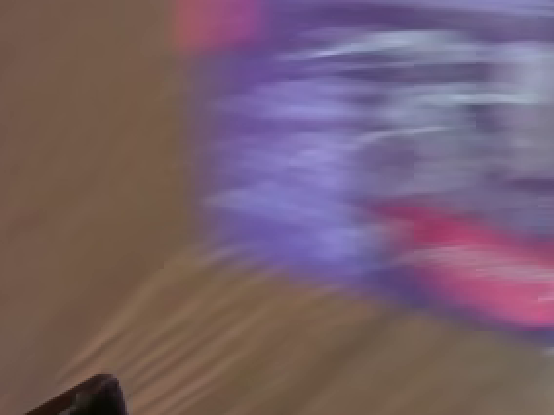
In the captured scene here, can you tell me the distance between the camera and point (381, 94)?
0.208 m

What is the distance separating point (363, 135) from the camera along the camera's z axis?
0.216m

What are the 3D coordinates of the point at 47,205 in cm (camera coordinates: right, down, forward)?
(-9.3, -0.1, 28.9)

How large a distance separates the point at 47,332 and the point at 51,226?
58 mm

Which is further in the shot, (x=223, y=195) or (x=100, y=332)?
(x=100, y=332)

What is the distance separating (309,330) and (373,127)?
9.2cm

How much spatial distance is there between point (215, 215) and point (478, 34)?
0.404 feet

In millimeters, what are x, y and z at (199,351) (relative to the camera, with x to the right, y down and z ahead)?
(-31, 62, 289)

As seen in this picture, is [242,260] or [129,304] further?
[129,304]

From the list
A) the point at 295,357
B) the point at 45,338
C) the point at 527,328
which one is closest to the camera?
the point at 527,328

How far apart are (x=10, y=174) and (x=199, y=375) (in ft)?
0.382

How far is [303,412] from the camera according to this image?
0.280m

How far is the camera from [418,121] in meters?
0.206

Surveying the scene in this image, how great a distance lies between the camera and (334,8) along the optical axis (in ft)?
0.665

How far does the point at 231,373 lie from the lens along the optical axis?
28.7cm

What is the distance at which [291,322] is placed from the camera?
26.2 centimetres

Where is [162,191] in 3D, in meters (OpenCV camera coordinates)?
(-0.043, -0.006, 0.262)

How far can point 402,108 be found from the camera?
0.677ft

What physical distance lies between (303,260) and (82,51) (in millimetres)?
113

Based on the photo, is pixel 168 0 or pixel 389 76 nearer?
pixel 389 76

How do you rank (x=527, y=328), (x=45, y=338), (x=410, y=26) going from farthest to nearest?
(x=45, y=338), (x=527, y=328), (x=410, y=26)

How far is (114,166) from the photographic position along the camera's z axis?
26.6cm

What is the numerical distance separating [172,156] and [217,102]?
3.1 cm
